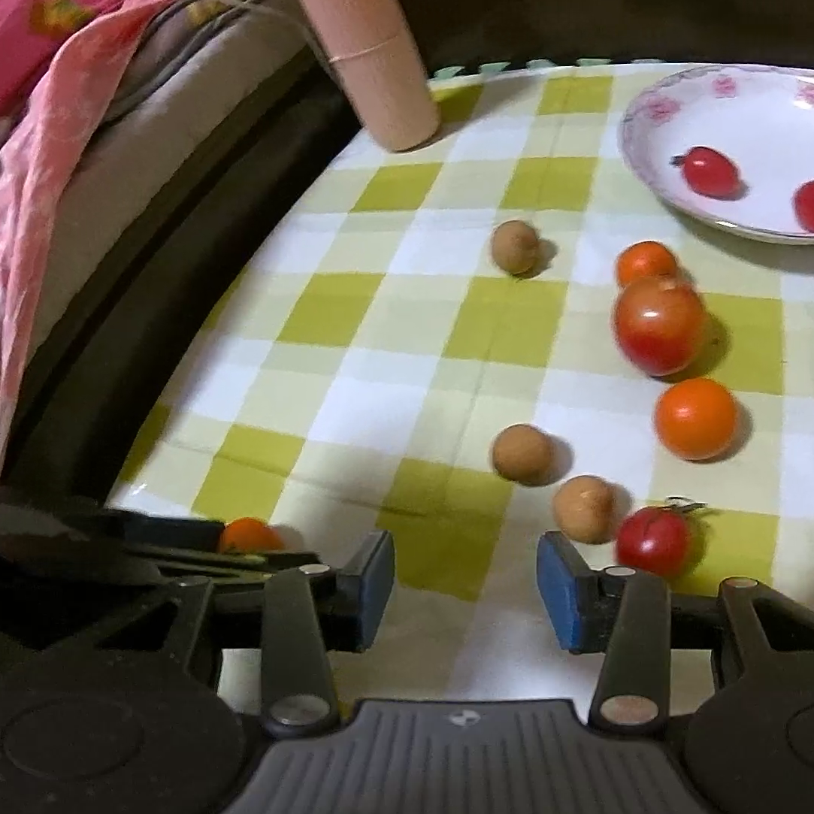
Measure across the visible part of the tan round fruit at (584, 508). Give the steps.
Actual size ≈ 2.3 cm
Opposite edges: (552, 506), (614, 511)
Size in the image = sqrt((614 - 552)^2 + (511 - 506)^2) = 62 px
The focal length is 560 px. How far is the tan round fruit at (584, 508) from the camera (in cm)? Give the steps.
Distance = focal length * actual size / size in the image = 560 * 2.3 / 62 = 20.8 cm
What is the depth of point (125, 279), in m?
0.31
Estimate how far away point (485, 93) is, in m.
0.41
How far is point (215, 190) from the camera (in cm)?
36.0
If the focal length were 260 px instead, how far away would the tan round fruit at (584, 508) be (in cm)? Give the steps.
Distance = focal length * actual size / size in the image = 260 * 2.3 / 62 = 9.6 cm
